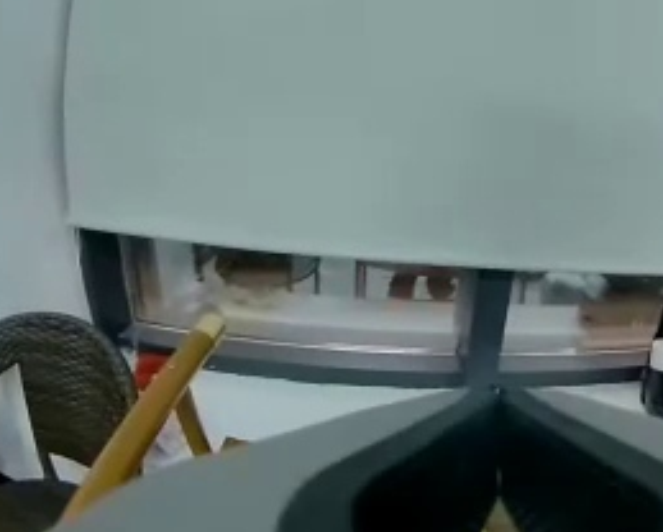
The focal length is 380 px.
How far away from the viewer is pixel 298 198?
719 mm

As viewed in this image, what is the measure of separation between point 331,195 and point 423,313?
21.99 inches

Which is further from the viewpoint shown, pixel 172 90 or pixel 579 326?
pixel 579 326

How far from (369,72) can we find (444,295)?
70.4 centimetres

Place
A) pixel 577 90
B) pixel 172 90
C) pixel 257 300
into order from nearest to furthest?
pixel 577 90 < pixel 172 90 < pixel 257 300

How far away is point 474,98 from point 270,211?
1.376ft

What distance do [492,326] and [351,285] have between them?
19.71 inches

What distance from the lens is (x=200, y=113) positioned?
70.2 cm

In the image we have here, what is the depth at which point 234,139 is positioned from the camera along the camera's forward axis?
27.77 inches

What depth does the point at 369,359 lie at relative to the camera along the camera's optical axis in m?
0.99

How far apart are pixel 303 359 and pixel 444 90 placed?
28.23 inches

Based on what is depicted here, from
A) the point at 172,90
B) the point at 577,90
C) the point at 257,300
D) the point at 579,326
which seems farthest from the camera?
the point at 257,300

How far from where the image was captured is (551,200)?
0.61 m

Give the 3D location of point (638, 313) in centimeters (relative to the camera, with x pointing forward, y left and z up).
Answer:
(97.0, -94.0, -19.3)

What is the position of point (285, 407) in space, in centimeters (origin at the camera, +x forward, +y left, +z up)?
(92.3, 11.4, -32.0)

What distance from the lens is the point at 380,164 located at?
0.66m

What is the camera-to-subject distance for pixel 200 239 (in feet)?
2.61

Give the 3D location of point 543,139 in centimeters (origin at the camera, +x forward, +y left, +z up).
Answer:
(57.8, -36.0, 22.1)

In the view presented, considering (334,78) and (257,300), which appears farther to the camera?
(257,300)

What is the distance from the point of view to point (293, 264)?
123.7cm

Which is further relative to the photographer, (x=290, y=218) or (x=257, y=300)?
(x=257, y=300)

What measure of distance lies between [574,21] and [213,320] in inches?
27.85

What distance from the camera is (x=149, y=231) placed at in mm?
818
